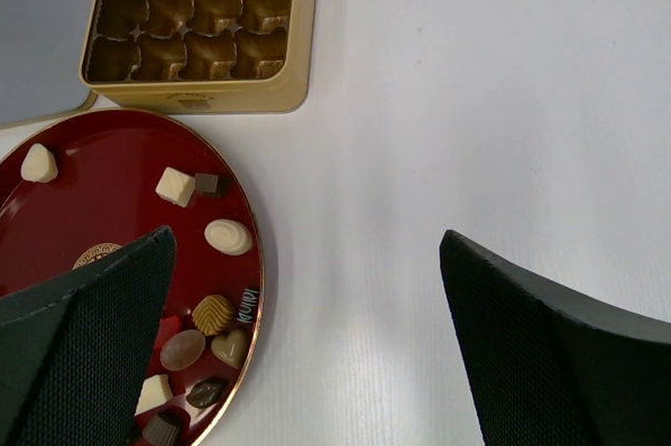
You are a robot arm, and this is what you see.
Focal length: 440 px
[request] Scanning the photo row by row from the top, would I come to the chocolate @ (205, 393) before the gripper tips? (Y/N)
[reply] N.
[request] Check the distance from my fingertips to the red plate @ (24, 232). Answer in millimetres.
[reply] It's 364mm.
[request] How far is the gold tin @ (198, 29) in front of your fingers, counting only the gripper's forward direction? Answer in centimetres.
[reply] Roughly 26.4cm.
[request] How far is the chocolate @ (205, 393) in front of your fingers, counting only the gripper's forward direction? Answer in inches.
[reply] The chocolate @ (205, 393): 0.2in.
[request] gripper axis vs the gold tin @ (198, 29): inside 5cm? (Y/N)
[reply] N
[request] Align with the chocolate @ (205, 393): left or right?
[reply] My answer: left.
